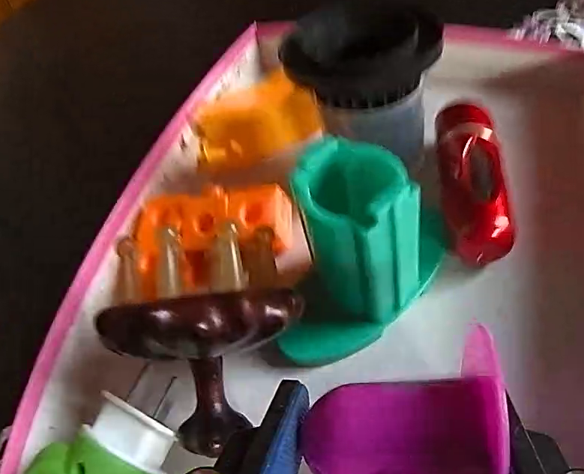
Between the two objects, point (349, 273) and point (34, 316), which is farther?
point (34, 316)

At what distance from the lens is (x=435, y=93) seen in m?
0.220

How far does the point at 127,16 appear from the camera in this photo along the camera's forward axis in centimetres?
38.9

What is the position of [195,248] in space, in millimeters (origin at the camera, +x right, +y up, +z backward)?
(-36, -4, -166)

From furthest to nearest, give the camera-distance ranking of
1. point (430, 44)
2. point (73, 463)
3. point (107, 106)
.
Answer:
point (107, 106) → point (430, 44) → point (73, 463)

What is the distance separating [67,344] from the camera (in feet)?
0.503

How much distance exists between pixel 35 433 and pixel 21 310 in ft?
0.291

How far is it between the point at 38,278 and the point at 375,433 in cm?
19.6

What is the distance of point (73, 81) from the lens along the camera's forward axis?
33.3 cm

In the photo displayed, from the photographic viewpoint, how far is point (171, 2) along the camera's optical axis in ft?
1.249

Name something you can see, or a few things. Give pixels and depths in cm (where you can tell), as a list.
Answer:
- green holder (362, 234): 11.2 cm
- grey canister (366, 76): 14.0 cm
- orange blocks (221, 215)
- purple cup (404, 439): 8.5 cm
- brown stand (202, 323): 10.8 cm
- light-green plug (82, 470): 11.3 cm

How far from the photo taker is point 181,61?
0.989ft

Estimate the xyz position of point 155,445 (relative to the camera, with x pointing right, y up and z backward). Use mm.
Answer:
(-44, -61, -125)

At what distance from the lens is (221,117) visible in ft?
0.666

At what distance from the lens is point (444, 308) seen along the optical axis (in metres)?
0.152

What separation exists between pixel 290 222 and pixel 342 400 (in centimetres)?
8.7

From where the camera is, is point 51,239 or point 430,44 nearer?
point 430,44

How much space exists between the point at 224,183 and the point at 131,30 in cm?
24.8
